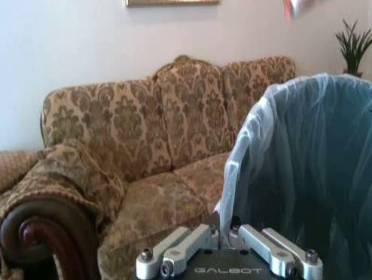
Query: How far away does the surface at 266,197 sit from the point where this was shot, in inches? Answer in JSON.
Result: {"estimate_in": 10.3}
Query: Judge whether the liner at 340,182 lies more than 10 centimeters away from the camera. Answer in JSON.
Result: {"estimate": true}
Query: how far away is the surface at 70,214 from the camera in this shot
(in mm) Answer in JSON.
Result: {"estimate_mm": 1063}
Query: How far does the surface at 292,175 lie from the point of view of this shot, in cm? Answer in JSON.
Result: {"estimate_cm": 26.8}
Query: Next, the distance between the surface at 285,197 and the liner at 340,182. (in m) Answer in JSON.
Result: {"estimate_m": 0.066}
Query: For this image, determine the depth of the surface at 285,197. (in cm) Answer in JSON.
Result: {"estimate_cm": 27.2}
